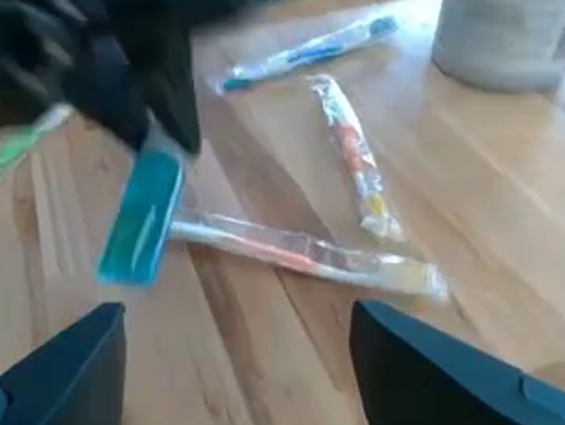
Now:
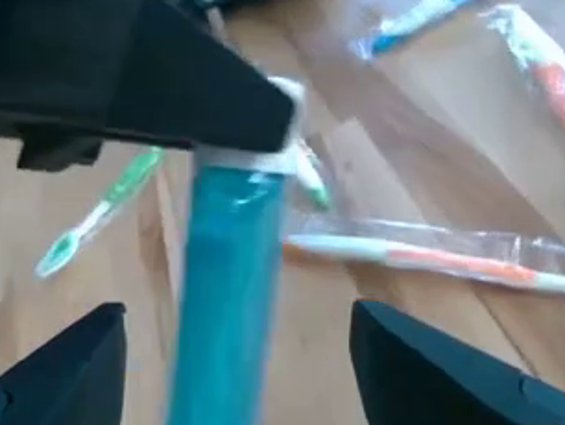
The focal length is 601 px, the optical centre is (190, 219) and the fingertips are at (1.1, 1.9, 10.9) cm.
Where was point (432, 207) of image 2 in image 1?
[253, 210]
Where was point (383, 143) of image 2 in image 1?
[223, 159]
